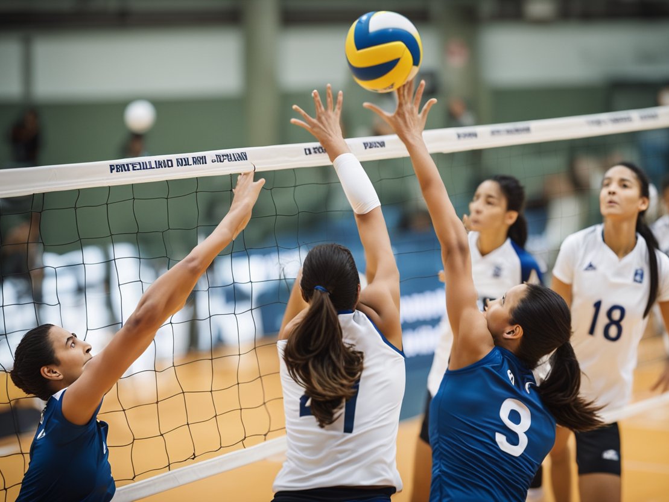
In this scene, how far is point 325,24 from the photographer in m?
13.2

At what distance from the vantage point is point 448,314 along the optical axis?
103 inches

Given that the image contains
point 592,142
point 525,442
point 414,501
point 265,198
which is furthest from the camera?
point 592,142

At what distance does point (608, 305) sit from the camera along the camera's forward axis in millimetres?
3726

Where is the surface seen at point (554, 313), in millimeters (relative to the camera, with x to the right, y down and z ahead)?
(768, 218, 2493)

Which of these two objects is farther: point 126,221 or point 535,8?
point 535,8

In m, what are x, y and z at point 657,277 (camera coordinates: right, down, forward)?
(1.70, 0.14, 3.75)

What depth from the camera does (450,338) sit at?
387 cm

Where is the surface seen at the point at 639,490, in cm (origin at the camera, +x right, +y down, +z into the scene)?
(217, 171, 508)

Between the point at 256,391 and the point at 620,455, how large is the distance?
4.82 meters

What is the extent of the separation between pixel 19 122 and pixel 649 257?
9339mm

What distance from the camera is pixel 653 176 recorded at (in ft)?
35.7

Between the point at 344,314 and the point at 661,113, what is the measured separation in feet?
11.5

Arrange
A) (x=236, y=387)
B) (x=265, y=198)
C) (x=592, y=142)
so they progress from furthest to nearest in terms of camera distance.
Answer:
1. (x=592, y=142)
2. (x=265, y=198)
3. (x=236, y=387)

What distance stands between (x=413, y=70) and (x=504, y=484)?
6.06ft

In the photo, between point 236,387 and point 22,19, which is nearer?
point 236,387

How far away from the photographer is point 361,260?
28.6 feet

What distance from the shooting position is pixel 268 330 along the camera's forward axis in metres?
9.22

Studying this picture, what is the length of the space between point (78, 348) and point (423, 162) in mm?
1512

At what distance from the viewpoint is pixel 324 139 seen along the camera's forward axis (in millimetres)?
3084

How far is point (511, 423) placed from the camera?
245cm

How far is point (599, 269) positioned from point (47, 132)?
1029cm

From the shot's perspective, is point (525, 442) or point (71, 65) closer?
point (525, 442)
